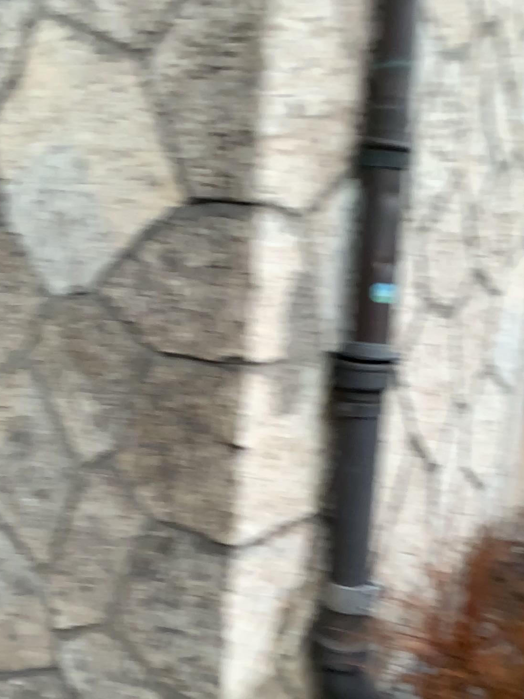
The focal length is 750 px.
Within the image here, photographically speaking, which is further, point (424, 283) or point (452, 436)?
point (452, 436)

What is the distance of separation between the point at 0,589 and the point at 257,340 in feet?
3.81

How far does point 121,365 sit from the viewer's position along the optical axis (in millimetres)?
1713

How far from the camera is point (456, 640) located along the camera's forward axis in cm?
180

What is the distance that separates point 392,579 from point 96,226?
1096 millimetres

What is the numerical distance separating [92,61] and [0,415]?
93cm

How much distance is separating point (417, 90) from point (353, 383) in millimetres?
652

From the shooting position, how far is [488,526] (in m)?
2.76

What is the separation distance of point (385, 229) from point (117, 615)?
1105 mm

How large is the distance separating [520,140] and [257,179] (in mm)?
1363

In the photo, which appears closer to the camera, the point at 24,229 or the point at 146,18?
the point at 146,18

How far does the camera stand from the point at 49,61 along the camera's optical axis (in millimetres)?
1766

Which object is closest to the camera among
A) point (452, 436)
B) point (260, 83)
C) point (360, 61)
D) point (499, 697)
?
point (260, 83)

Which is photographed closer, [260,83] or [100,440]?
[260,83]

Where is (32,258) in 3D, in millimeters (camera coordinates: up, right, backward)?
(225, -568, -1870)

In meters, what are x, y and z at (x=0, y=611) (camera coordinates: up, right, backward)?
(-0.73, -0.73, -2.10)

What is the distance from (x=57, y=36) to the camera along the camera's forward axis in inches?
68.7

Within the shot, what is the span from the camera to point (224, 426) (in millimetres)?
1554

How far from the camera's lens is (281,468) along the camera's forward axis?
61.8 inches

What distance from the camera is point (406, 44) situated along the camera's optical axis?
1.58 m

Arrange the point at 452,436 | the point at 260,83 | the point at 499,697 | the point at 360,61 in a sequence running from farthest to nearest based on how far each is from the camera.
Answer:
the point at 452,436, the point at 499,697, the point at 360,61, the point at 260,83

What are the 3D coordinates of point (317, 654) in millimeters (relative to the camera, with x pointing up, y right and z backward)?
(-752, 137, -1838)

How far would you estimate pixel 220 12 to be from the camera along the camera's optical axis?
4.80 feet
